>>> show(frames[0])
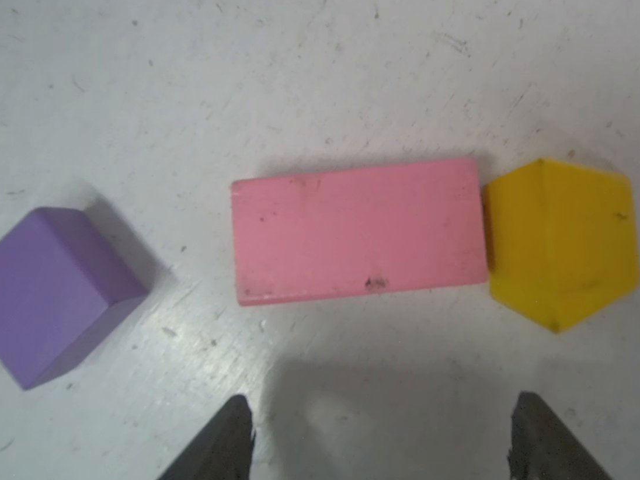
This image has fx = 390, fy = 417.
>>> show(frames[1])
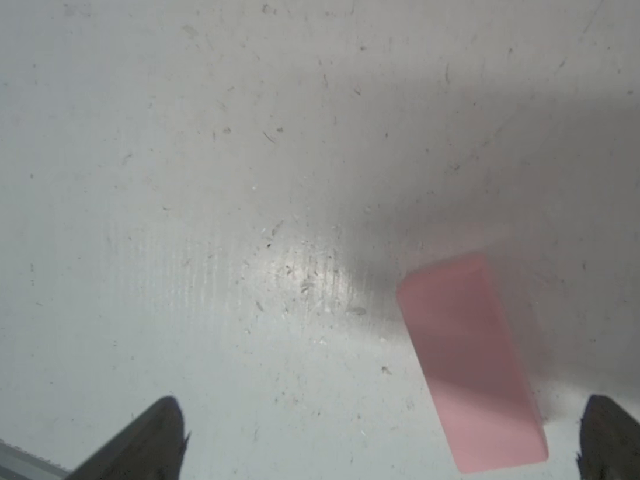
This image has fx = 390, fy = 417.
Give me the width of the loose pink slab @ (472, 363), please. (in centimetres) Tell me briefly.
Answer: About 2.9 centimetres across.
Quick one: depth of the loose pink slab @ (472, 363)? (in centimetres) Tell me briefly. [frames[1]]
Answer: Close to 11.9 centimetres.
